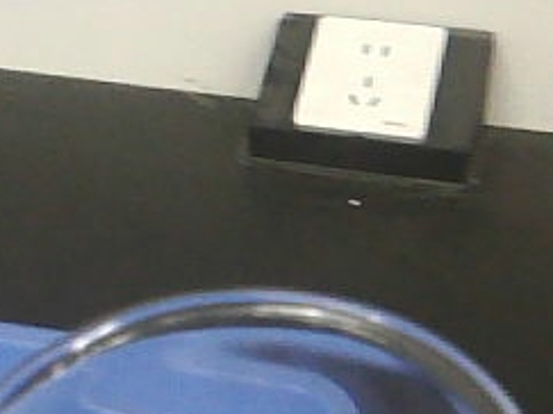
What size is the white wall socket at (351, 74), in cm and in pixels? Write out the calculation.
Physical size ≈ 8.9 cm
Edges: (303, 69), (436, 85)
Size in pixels = sqrt((436 - 303)^2 + (85 - 69)^2) = 134 px
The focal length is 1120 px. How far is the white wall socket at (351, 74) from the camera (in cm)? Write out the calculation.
Depth = focal length * physical size / size in pixels = 1120 * 8.9 / 134 = 74.4 cm
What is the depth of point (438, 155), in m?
0.72
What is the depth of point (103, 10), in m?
0.83
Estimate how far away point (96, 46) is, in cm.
84.7
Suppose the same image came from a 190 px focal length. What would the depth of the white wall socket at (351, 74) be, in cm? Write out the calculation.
Depth = focal length * physical size / size in pixels = 190 * 8.9 / 134 = 12.6 cm
